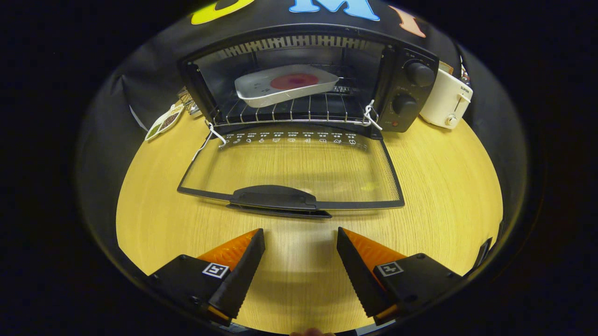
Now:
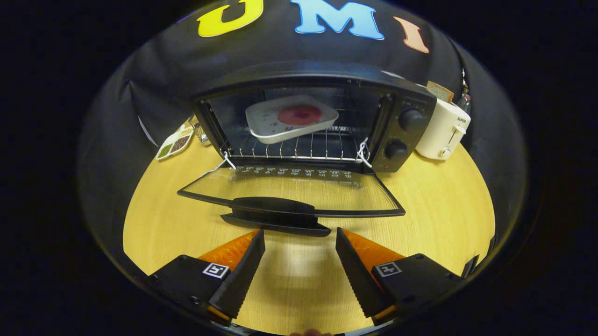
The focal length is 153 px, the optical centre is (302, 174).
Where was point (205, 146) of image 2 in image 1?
[194, 119]
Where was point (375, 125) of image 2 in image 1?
[380, 77]
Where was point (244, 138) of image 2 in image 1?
[233, 104]
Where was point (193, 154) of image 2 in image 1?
[181, 128]
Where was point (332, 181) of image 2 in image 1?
[335, 145]
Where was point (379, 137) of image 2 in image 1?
[385, 90]
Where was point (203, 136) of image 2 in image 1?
[193, 107]
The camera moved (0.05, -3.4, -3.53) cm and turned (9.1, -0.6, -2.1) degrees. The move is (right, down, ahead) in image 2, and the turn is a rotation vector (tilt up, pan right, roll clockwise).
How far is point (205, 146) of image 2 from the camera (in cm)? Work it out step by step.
Match in image 1: (194, 119)
Lens distortion: too large to triangulate
Depth by eye ≈ 35.5 cm
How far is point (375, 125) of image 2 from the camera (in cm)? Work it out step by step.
Match in image 1: (380, 77)
Lens distortion: too large to triangulate
Depth by eye ≈ 18.7 cm
